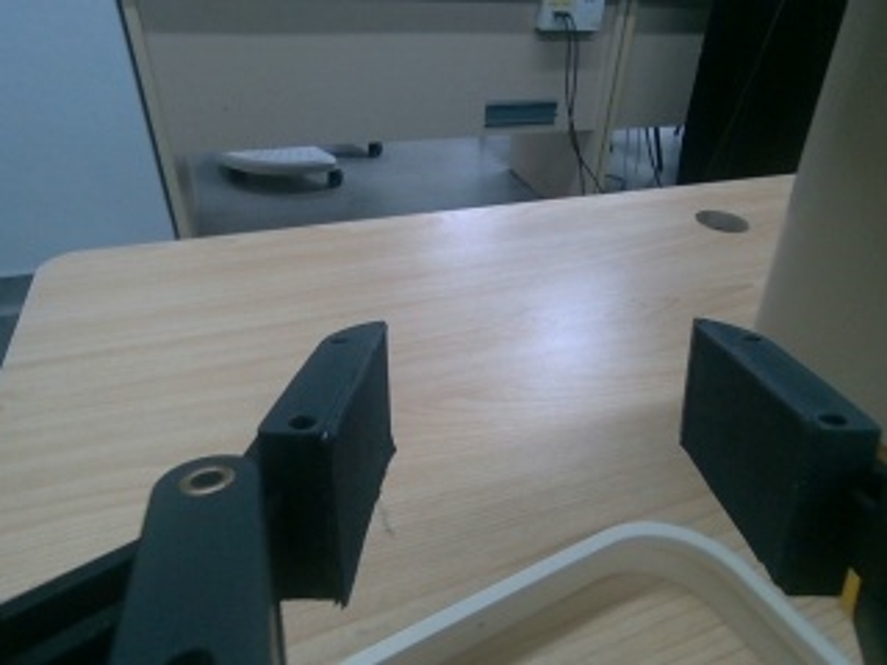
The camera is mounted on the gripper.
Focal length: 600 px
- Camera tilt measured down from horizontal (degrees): 34
